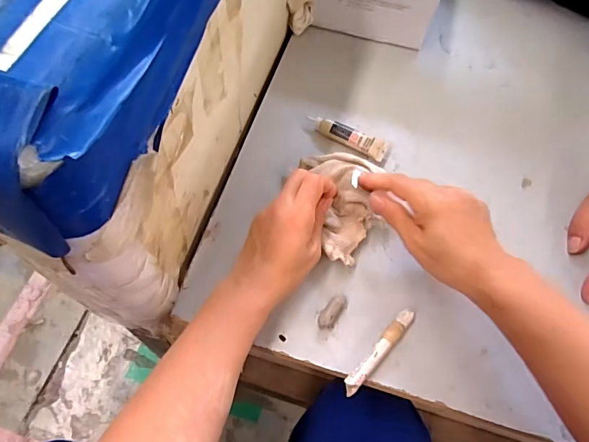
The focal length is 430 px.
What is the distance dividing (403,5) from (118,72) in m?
0.410

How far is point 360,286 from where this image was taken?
40.7 centimetres

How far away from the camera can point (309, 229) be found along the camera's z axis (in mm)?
369

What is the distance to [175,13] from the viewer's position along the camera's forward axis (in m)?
0.234

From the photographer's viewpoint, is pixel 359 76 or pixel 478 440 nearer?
pixel 359 76

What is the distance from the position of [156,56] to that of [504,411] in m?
0.378

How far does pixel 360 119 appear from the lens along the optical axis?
19.63 inches

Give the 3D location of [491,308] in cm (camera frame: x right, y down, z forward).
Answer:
(15.3, 6.8, 33.5)

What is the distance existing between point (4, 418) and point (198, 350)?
0.699m

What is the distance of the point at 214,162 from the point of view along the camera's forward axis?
417mm

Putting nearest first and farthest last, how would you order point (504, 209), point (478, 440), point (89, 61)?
point (89, 61), point (504, 209), point (478, 440)

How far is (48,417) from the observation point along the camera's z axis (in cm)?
79.0

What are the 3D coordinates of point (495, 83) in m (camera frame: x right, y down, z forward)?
(0.256, -0.175, 0.549)

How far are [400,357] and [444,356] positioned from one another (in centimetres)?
4.2

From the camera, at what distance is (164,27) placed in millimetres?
228

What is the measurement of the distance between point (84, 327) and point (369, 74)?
2.375 ft

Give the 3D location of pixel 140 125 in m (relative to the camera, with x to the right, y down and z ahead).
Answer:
(-0.080, -0.050, 0.224)

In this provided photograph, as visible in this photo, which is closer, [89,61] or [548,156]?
[89,61]

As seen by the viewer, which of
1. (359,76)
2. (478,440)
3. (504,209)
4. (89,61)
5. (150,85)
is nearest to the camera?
(89,61)

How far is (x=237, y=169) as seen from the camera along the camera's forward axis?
457 mm

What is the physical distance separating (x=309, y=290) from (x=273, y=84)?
0.259 meters

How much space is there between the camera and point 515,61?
570mm

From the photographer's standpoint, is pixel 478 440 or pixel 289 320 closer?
pixel 289 320
